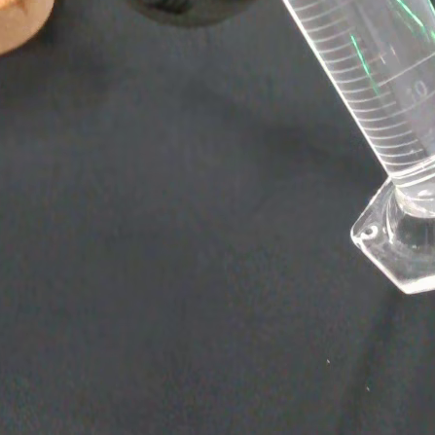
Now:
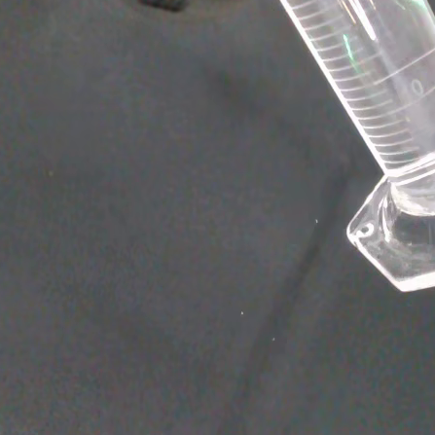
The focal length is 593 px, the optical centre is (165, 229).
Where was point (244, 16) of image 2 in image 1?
[293, 66]
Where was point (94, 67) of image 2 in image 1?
[150, 129]
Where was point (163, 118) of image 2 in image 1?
[222, 169]
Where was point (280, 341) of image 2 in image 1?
[375, 391]
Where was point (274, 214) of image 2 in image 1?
[350, 255]
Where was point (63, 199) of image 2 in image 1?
[128, 256]
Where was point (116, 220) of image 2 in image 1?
[182, 272]
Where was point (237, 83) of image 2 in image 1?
[294, 129]
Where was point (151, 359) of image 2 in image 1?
[232, 417]
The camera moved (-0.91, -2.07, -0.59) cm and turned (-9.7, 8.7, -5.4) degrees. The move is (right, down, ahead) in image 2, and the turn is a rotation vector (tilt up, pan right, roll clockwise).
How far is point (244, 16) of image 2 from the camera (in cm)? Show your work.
Same point in image 1: (293, 66)
Lens distortion: small
With the camera's turn undone = (293, 66) rotated by (9.7, -8.7, 5.4) degrees = (226, -34)
Disparity in y = -34 − 16 = -50 px
Pixels from centre = -34 − 229 = -263 px
Depth = (focal length × move down − pixels from centre × move ahead) / disparity = (593 × (-2.07) − (-263) × (-0.59)) / (-50) = (-1227.51 − 155.17) / (-50) = -1382.68 / (-50) = 27.7 cm
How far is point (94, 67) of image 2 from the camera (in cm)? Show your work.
Same point in image 1: (150, 129)
Lens distortion: small
With the camera's turn undone = (150, 129) rotated by (9.7, -8.7, 5.4) degrees = (71, 14)
Disparity in y = 14 − 67 = -53 px
Pixels from centre = 14 − 229 = -215 px
Depth = (focal length × move down − pixels from centre × move ahead) / disparity = (593 × (-2.07) − (-215) × (-0.59)) / (-53) = (-1227.51 − 126.85) / (-53) = -1354.36 / (-53) = 25.6 cm
